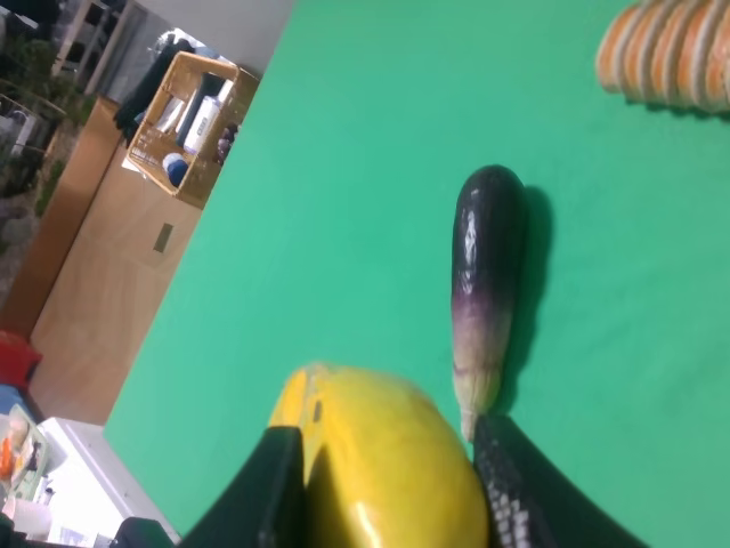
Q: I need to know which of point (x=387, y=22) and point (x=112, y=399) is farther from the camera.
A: point (x=112, y=399)
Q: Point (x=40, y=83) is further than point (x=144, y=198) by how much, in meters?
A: 0.76
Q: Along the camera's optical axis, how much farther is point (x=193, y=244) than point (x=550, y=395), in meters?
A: 0.36
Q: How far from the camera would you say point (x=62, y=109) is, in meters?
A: 3.43
